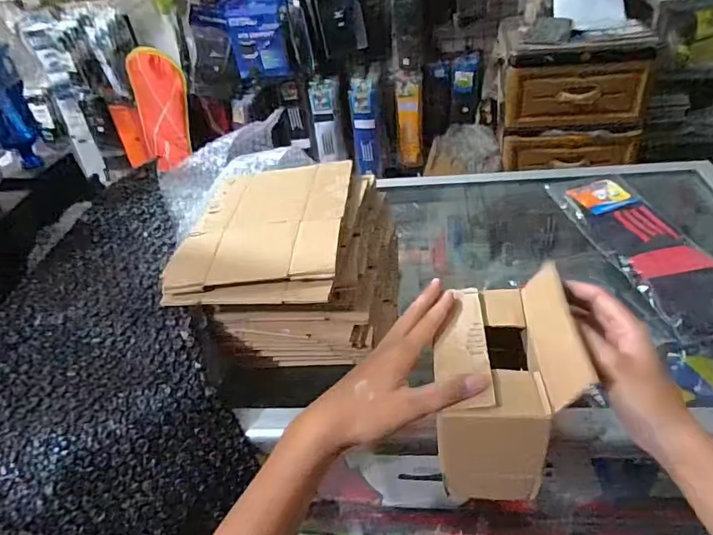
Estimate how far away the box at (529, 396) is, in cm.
41.1
